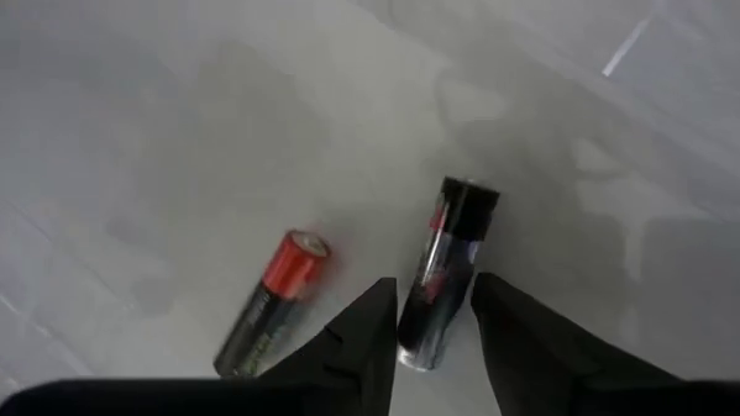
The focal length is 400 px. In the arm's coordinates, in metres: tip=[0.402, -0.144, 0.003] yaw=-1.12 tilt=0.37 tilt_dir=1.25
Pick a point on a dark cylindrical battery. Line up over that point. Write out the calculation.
Dark cylindrical battery: pixel (445, 264)
Where the gripper would land: (435, 295)
Gap right in the picture: about 0.004 m
Gap up in the picture: about 0.011 m
Picture right, in the arm's axes = (cos(yaw), sin(yaw)) = (cos(-1.12), sin(-1.12)) = (0.436, -0.900)
Picture up, in the arm's axes = (-sin(yaw), cos(yaw)) = (0.900, 0.436)
Move = gap right * picture right + gap up * picture up = 0.004 * (0.436, -0.900) + 0.011 * (0.900, 0.436) = (0.012, 0.001) m
New position = tip + move = (0.402, -0.144) + (0.012, 0.001) = (0.414, -0.143) m
Length of the move = sqrt(0.012^2 + 0.001^2) = 0.012 m
Lined up before moving (within 0.02 m)? 0.012 < 0.02, so yes
